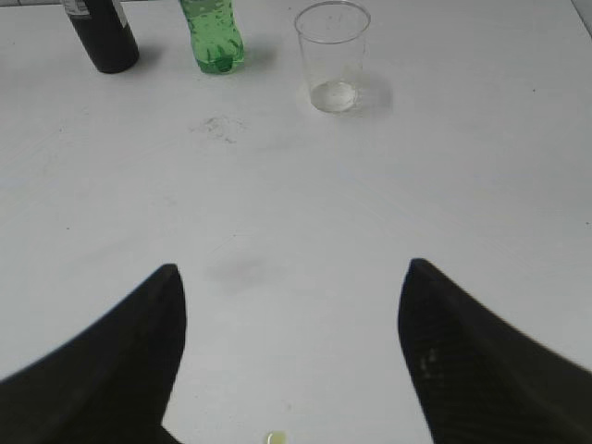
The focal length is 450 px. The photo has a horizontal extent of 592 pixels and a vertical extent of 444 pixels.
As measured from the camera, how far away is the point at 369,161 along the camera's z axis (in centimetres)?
44.5

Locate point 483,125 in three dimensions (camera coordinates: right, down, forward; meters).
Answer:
(0.187, -0.081, 0.462)

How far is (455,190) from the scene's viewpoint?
0.415 m

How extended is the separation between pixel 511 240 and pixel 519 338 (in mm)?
325

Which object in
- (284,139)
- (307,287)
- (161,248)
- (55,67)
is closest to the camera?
(307,287)

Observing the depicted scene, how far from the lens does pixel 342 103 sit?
487mm

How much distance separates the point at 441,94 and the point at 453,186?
0.422ft

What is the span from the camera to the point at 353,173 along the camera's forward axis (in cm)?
43.6

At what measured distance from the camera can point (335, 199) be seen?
41.9 cm

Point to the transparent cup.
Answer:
[333,57]

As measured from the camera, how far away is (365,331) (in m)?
0.341

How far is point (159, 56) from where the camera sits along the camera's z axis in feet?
1.908

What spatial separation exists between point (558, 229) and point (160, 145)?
15.17 inches

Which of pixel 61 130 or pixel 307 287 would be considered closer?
pixel 307 287

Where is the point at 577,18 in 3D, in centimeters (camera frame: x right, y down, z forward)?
(34.1, -22.7, 55.7)

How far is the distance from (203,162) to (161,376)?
1.231 ft

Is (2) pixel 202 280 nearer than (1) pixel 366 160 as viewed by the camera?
Yes

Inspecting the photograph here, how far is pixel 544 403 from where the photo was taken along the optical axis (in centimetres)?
6.3
